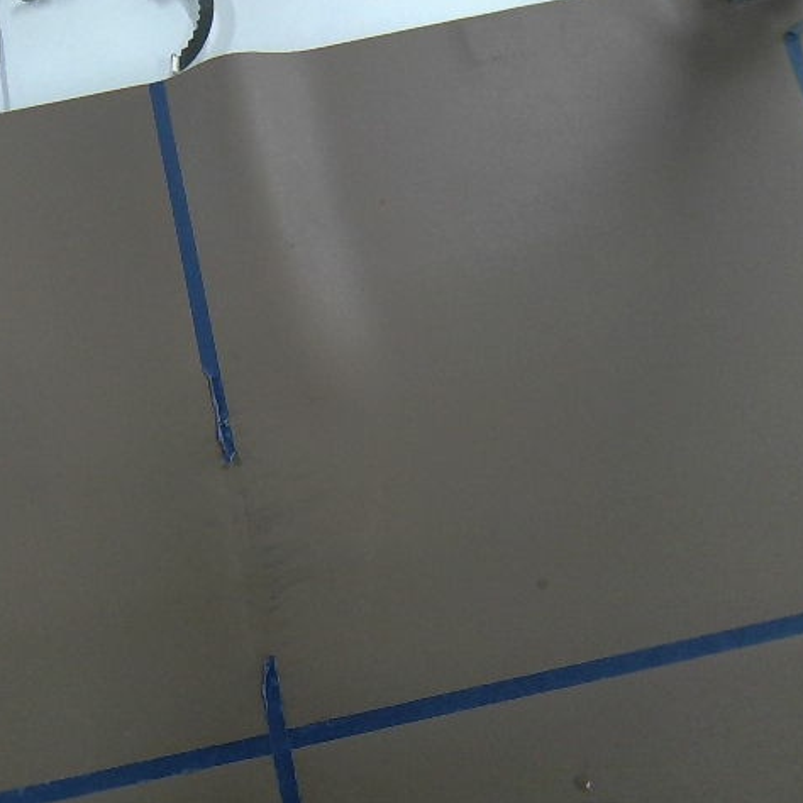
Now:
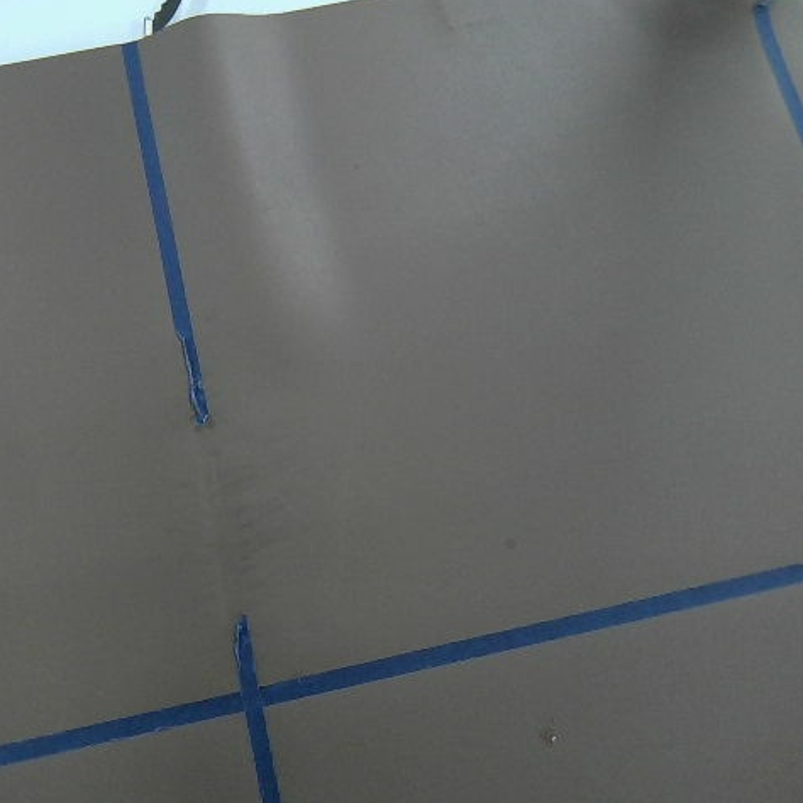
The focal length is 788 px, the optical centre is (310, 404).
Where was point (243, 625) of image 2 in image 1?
[270, 666]
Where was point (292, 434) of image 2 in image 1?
[319, 472]
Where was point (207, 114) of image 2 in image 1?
[233, 151]
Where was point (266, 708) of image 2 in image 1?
[295, 751]
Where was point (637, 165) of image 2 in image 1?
[667, 196]
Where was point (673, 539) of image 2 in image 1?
[710, 579]
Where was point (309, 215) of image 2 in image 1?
[335, 251]
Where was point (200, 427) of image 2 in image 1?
[227, 466]
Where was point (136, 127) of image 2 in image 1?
[163, 166]
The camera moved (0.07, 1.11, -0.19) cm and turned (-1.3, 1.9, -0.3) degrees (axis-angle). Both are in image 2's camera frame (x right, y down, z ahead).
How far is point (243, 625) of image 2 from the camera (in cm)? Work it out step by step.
Match in image 1: (270, 666)
Lens distortion: small
With the camera's turn undone = (270, 666) rotated by (1.3, -1.9, 0.3) degrees = (243, 647)
Parallax in y = 647 − 625 = 22 px
Pixels from centre = 647 − 404 = 243 px
Depth = (focal length × move down − pixels from centre × move ahead) / parallax = (788 × 1.11 − 243 × (-0.19)) / 22 = (874.68 − (-46.17)) / 22 = 920.85 / 22 = 41.9 cm
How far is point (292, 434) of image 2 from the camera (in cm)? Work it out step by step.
Match in image 1: (319, 472)
Lens distortion: small
With the camera's turn undone = (319, 472) rotated by (1.3, -1.9, 0.3) degrees = (293, 454)
Parallax in y = 454 − 434 = 20 px
Pixels from centre = 454 − 404 = 50 px
Depth = (focal length × move down − pixels from centre × move ahead) / parallax = (788 × 1.11 − 50 × (-0.19)) / 20 = (874.68 − (-9.5)) / 20 = 884.18 / 20 = 44.2 cm
